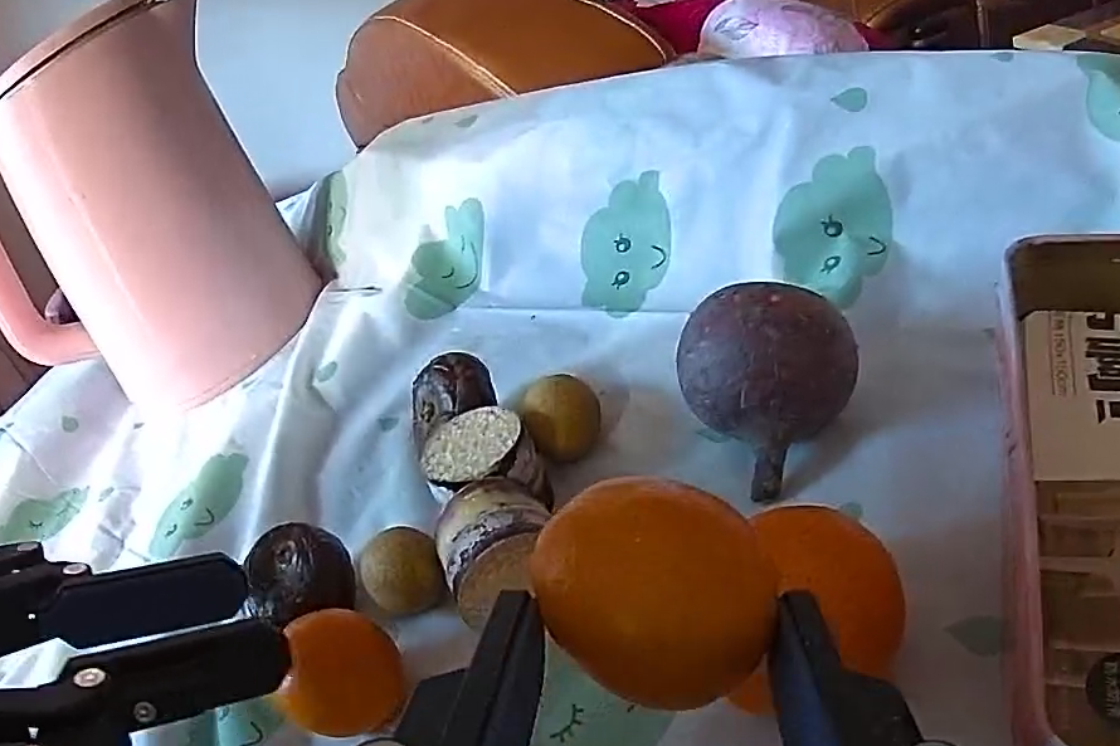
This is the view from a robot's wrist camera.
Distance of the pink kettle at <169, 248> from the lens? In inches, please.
13.2
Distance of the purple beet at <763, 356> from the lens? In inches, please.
7.8
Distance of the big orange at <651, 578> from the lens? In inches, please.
4.2
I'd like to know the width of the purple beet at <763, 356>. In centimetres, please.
4.8
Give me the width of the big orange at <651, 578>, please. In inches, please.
1.5
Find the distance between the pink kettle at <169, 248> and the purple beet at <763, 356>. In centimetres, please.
31.5
